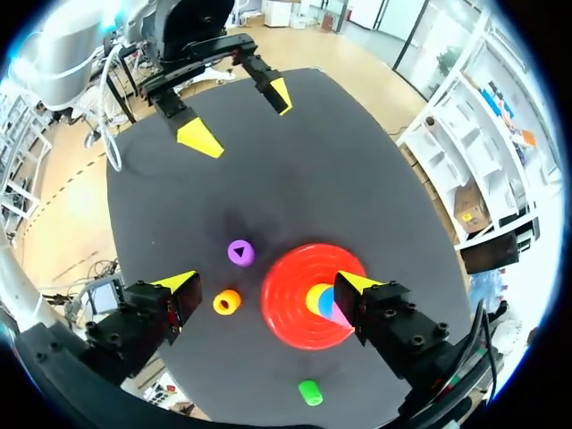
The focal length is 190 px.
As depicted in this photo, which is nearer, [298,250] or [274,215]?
[298,250]

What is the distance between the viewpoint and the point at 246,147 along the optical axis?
348mm

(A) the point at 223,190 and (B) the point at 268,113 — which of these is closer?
(A) the point at 223,190

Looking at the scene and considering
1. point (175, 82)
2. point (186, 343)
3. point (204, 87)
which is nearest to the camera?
point (175, 82)

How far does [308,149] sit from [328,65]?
2231 millimetres

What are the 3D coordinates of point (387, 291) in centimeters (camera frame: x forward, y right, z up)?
(6.9, 5.1, -3.8)

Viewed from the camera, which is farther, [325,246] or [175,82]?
[325,246]

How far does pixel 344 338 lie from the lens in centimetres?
23.0

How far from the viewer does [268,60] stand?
167.7cm

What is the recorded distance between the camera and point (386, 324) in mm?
52

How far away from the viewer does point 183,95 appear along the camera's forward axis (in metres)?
1.345

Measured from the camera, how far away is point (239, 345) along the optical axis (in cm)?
23.4

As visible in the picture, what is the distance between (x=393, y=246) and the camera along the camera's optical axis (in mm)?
307

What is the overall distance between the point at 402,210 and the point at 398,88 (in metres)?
2.677

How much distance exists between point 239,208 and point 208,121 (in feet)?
0.712

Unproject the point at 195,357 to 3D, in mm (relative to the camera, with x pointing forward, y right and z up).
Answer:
(216, -130, -244)

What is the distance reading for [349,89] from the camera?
5.222 feet

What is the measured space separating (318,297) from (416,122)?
4.997ft

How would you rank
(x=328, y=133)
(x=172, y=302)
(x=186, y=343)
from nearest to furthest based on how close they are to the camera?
(x=172, y=302) < (x=186, y=343) < (x=328, y=133)

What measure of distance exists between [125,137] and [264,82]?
0.406 m

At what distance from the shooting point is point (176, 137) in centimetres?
12.7

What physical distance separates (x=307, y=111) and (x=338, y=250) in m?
0.320

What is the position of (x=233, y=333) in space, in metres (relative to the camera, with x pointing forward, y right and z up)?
(0.240, -0.063, -0.192)
